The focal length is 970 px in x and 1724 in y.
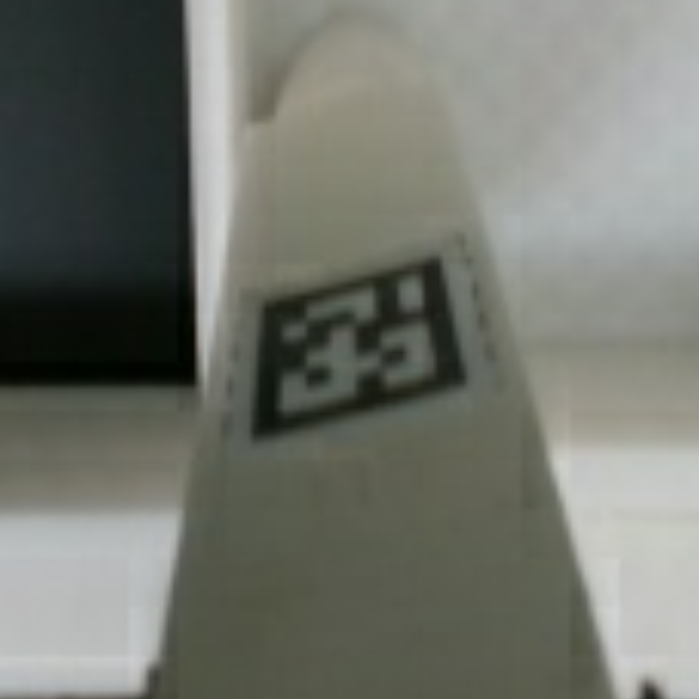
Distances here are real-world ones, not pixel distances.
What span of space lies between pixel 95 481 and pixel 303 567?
9.9 centimetres

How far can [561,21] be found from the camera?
173 millimetres

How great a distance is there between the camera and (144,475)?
16.5 cm

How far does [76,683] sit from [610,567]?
0.090m

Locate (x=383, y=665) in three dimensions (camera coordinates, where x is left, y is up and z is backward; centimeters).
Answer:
(-0.2, -1.2, -6.6)

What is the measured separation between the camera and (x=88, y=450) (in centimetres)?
16.8

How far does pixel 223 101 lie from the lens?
5.94 inches

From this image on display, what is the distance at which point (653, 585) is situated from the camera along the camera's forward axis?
16.6cm

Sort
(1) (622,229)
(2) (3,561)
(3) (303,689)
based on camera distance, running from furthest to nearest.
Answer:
(1) (622,229) > (2) (3,561) > (3) (303,689)

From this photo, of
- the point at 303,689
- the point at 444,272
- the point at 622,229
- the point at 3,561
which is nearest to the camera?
the point at 303,689

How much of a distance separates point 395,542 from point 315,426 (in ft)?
0.043

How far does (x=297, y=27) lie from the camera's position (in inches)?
6.81

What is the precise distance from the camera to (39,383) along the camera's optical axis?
18.8 centimetres

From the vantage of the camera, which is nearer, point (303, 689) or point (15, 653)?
point (303, 689)

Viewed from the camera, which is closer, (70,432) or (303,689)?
(303,689)

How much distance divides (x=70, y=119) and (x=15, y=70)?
0.011m

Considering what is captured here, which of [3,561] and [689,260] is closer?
[3,561]

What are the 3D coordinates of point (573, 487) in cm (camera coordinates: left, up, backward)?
(-3.7, -1.3, -16.3)

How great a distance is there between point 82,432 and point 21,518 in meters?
0.016

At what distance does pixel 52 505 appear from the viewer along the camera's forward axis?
6.30 inches

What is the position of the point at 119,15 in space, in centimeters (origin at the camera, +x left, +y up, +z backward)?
(4.2, 3.4, -17.3)

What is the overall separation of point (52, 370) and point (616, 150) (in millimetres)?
109

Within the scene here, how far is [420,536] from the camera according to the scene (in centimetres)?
7.4
